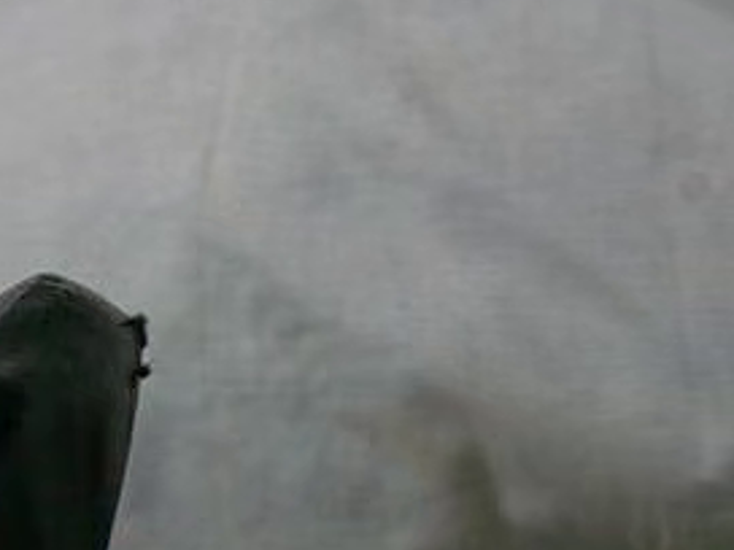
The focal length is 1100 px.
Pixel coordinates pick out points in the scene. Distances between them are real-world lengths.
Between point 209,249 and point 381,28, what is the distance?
0.171 feet

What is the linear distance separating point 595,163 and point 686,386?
0.131 ft

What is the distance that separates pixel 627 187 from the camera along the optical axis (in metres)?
0.181

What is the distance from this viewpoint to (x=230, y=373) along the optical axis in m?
0.198

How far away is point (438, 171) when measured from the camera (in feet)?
0.628

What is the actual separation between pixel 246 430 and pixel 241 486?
0.036ft

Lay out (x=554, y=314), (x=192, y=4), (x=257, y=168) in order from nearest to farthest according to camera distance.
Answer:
(x=554, y=314)
(x=257, y=168)
(x=192, y=4)

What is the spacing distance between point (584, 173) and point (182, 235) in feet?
0.241

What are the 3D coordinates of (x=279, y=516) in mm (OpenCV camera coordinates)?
(-16, 44, 201)

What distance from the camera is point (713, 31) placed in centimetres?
18.9

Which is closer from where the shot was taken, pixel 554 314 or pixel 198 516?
pixel 554 314

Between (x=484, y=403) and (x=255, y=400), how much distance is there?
0.042m

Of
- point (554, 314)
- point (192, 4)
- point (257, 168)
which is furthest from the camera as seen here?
point (192, 4)

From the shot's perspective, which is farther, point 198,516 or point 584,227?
point 198,516

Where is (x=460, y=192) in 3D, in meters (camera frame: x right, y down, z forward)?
(0.016, -0.014, 0.189)

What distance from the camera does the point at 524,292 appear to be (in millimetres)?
182

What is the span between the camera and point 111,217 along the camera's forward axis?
21.1cm

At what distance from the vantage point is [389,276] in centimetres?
18.9

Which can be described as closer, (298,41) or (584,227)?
(584,227)

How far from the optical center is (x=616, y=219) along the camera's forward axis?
0.180m

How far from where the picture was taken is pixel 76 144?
22.1 cm

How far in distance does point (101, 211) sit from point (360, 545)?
79 mm

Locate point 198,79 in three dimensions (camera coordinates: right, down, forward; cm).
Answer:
(-3.3, -3.8, 21.6)
